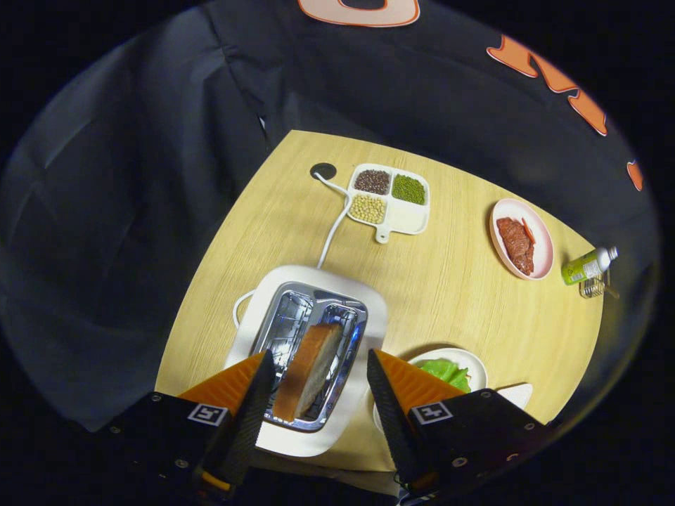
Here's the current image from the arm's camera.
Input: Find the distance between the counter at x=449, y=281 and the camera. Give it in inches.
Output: 14.7 inches.
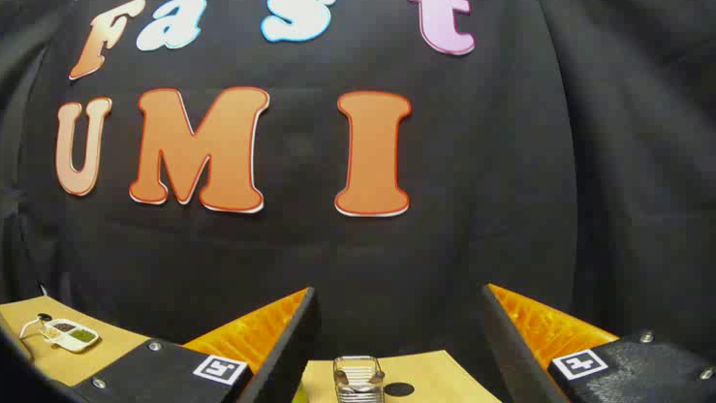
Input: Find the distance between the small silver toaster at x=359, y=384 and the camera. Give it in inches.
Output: 15.7 inches.
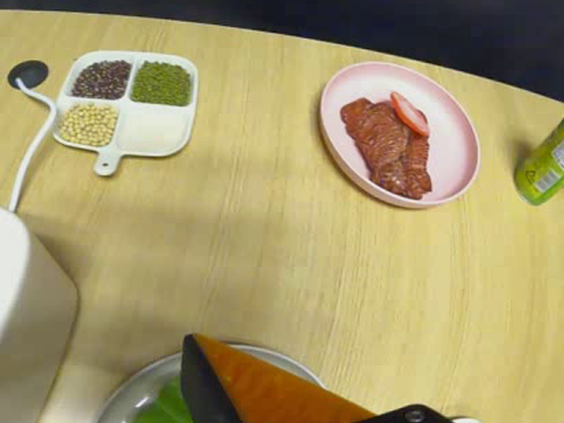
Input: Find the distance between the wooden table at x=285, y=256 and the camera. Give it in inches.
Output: 17.2 inches.
